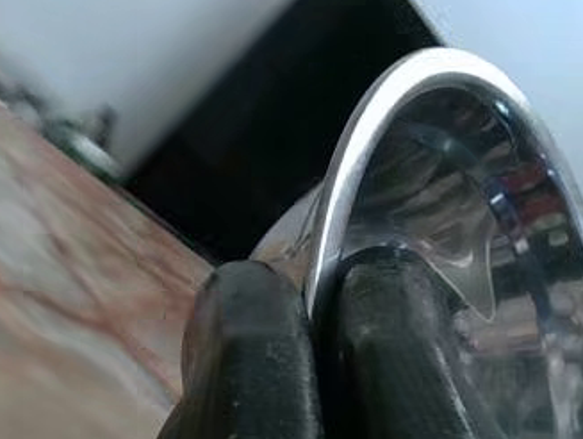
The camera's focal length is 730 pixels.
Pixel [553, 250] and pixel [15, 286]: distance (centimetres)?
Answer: 35.4 cm.
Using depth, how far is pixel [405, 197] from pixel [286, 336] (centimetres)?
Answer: 9.9 cm.
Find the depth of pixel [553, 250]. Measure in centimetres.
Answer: 18.8 cm.
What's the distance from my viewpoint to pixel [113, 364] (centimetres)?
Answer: 46.4 cm.
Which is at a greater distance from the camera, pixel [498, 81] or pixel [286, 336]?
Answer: Pixel [498, 81].
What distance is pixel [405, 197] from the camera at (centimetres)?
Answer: 16.6 cm.
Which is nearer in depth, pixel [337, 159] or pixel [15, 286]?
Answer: Pixel [337, 159].
